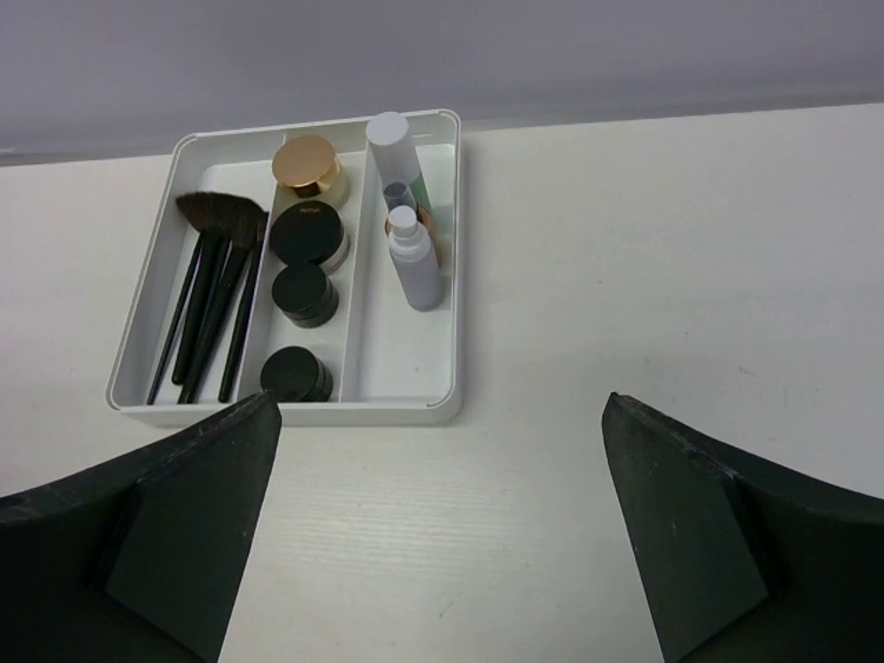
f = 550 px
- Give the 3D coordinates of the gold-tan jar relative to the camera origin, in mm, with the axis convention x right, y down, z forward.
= (-112, -141, 462)
